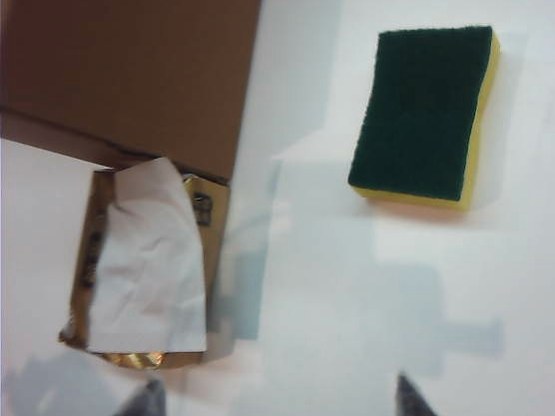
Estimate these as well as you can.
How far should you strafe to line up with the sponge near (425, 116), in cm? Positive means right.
6.4
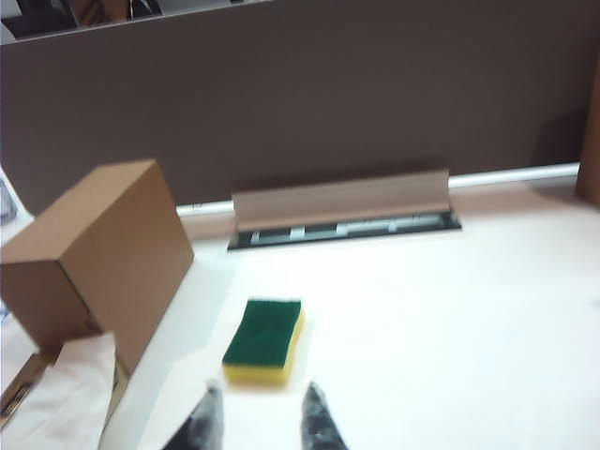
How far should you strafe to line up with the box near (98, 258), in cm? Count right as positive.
-21.7
